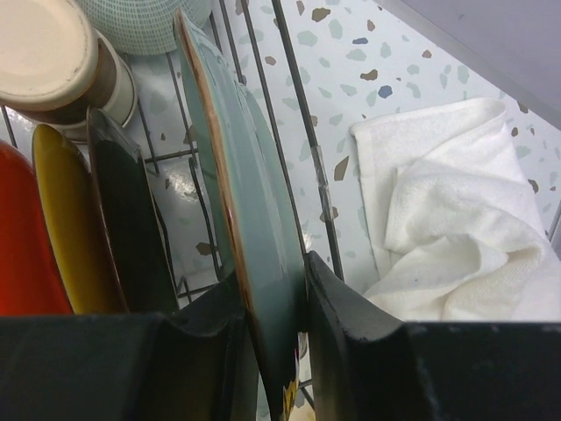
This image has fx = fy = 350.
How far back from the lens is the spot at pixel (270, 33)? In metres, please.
I'd say 0.312 m.
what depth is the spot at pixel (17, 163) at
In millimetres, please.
That's 177 mm.
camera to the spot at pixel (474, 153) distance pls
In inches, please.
13.9 in.
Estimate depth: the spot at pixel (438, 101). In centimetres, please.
That's 35.6 cm.
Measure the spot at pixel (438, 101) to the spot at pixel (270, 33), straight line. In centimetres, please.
18.4 cm or so.
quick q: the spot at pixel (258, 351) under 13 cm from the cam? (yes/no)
yes
